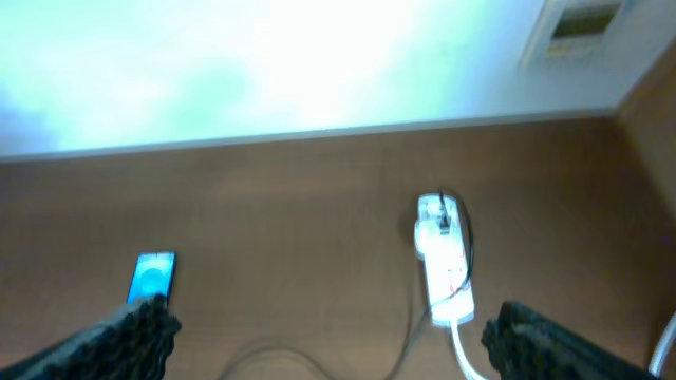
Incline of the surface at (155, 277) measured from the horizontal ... 1°
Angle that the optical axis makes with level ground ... 59°
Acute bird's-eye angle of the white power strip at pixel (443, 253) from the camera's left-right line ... 88°
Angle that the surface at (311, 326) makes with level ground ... 0°
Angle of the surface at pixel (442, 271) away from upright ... 85°
